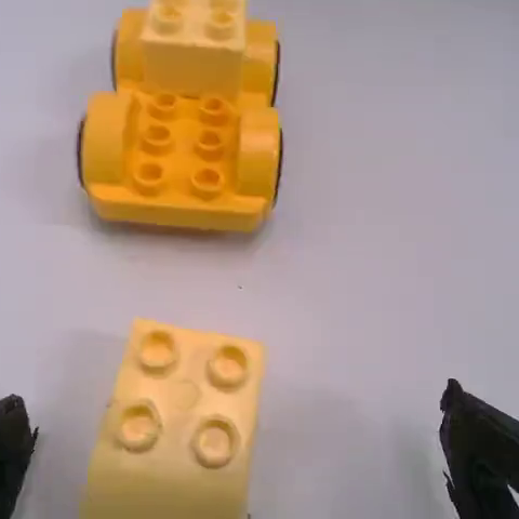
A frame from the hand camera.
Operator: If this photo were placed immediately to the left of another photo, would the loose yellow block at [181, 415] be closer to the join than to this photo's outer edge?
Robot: No
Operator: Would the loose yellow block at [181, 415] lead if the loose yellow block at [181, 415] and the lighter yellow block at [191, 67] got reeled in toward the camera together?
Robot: Yes
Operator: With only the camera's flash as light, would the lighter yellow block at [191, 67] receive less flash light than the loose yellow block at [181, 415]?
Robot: Yes
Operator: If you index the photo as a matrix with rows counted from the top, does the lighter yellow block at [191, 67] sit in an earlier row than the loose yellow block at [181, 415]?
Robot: Yes
